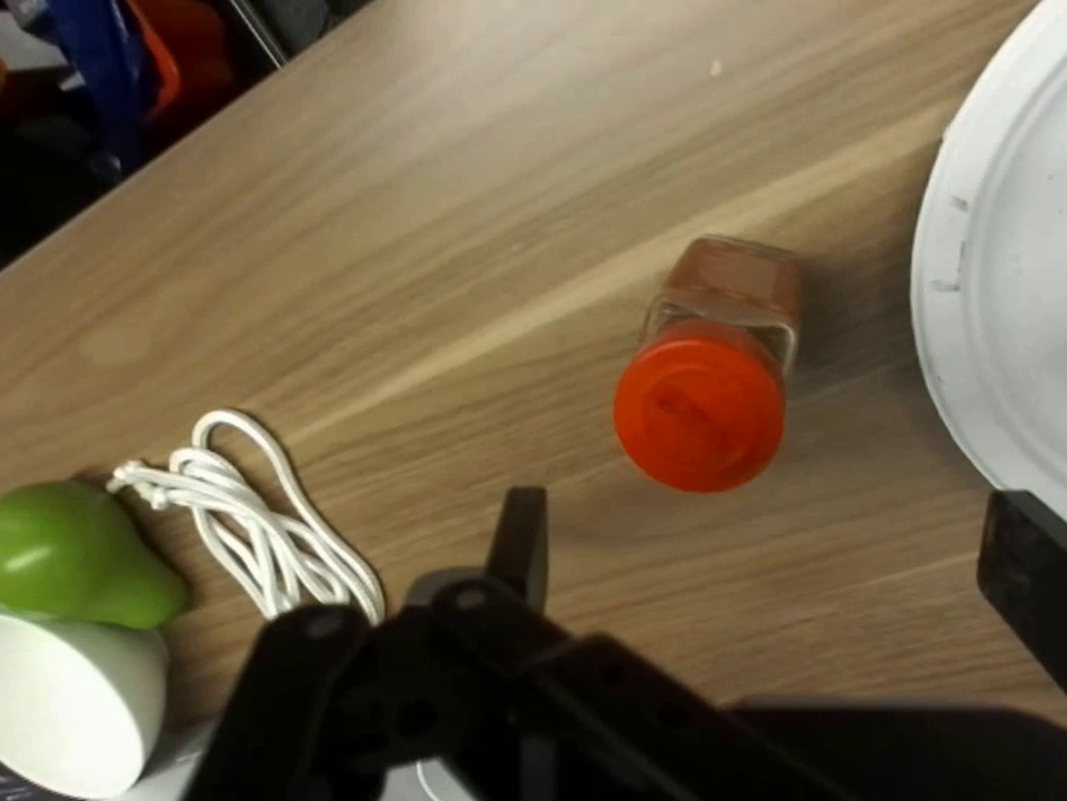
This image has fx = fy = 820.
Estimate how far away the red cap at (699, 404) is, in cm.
21.6
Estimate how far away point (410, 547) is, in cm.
38.8
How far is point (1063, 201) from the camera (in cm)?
26.0
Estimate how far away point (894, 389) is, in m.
0.301
